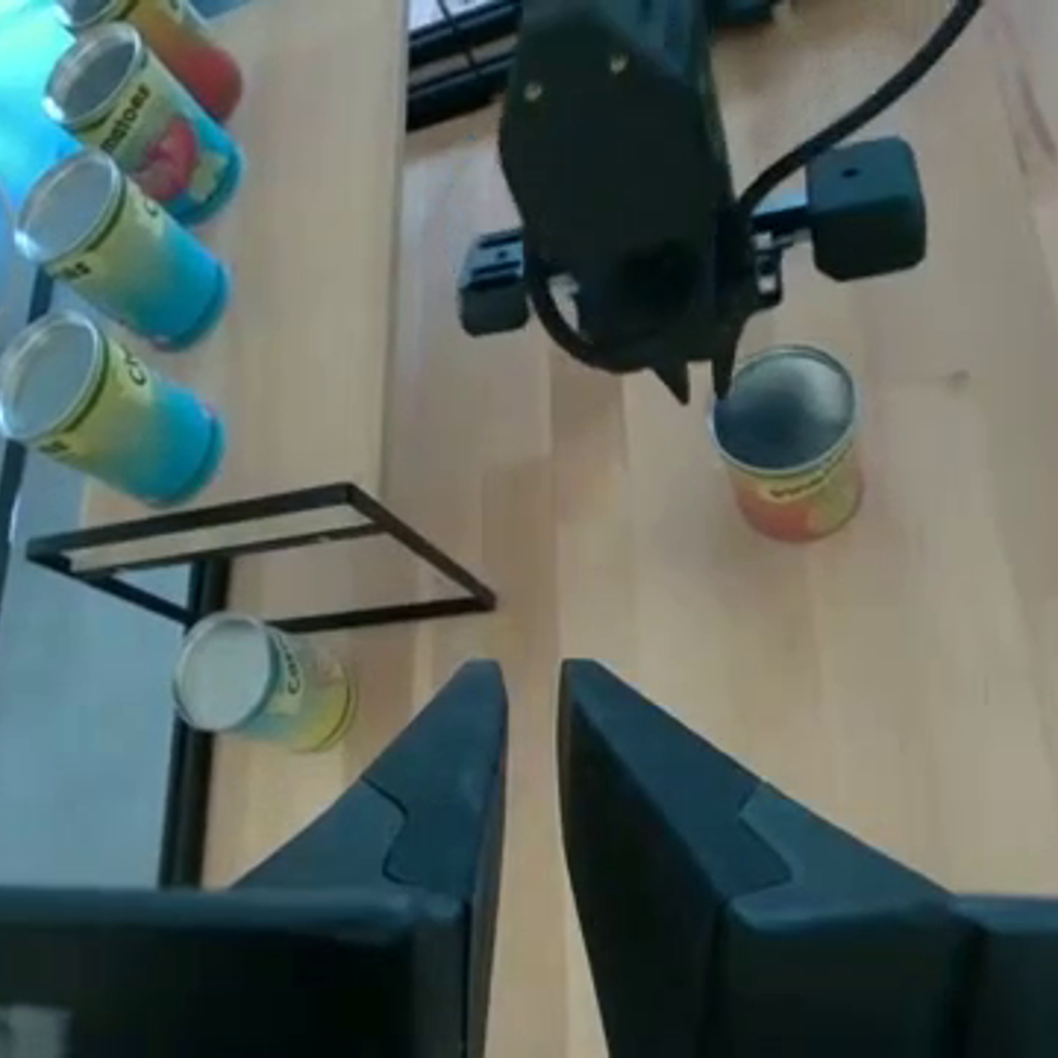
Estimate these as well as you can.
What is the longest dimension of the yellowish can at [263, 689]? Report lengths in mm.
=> approx. 111 mm
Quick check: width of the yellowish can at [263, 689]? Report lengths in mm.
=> approx. 63 mm
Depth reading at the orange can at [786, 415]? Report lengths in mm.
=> approx. 443 mm
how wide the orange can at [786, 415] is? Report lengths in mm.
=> approx. 59 mm
